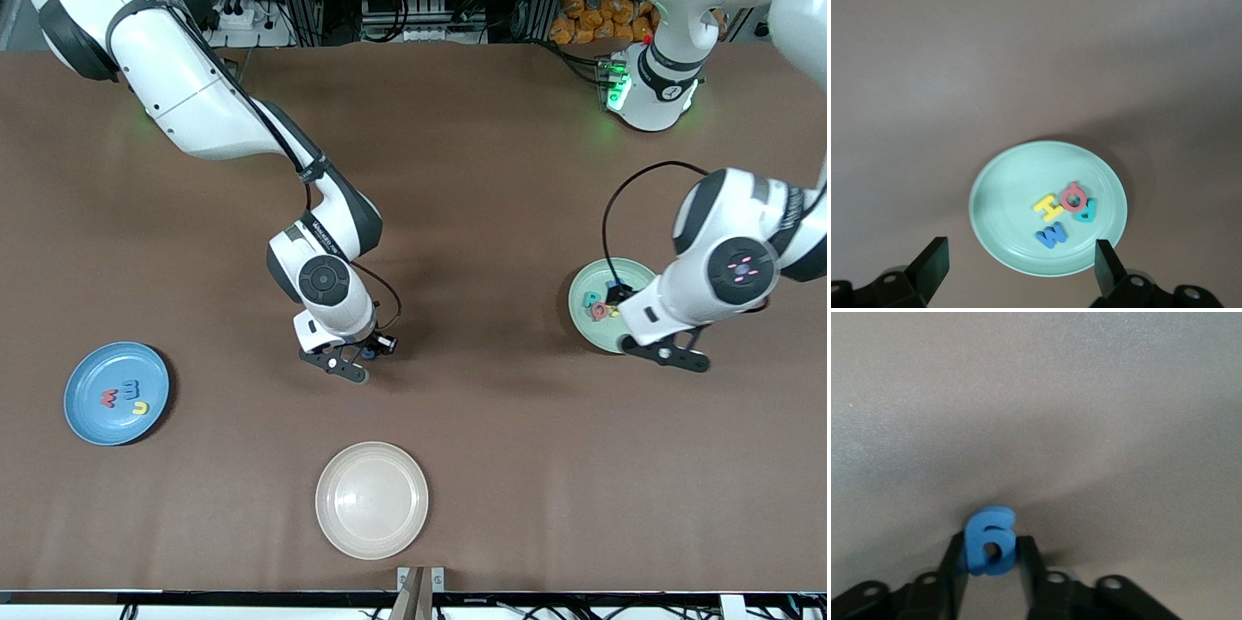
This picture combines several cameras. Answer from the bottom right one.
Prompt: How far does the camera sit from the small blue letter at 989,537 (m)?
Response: 0.147 m

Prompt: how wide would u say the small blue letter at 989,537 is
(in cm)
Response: 2.4 cm

